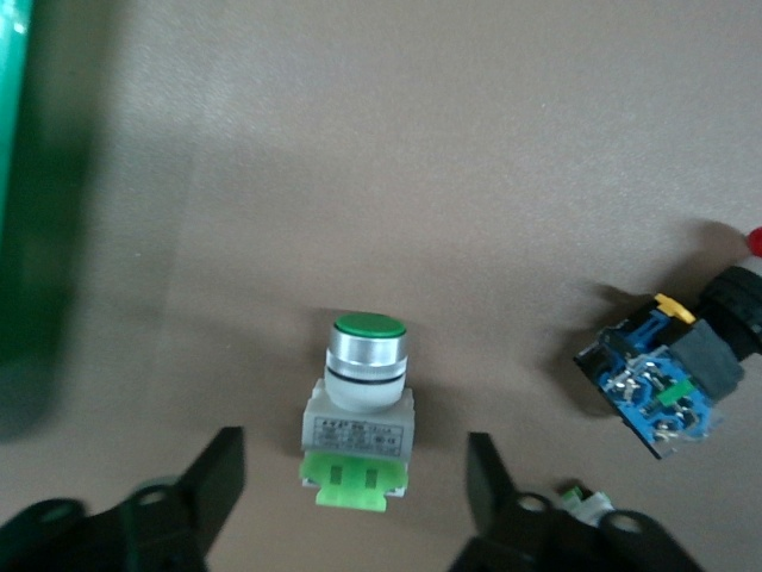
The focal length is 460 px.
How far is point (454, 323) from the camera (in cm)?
17.1
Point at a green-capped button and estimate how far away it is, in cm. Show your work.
Pixel: (355, 324)
Opposite edges: (335, 325), (404, 325)
Apparent size = 404 - 335 = 69 px
Real size: about 2.4 cm
Depth = focal length * real size / apparent size = 460 * 2.4 / 69 = 16.0 cm
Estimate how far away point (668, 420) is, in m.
0.147
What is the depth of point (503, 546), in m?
0.090
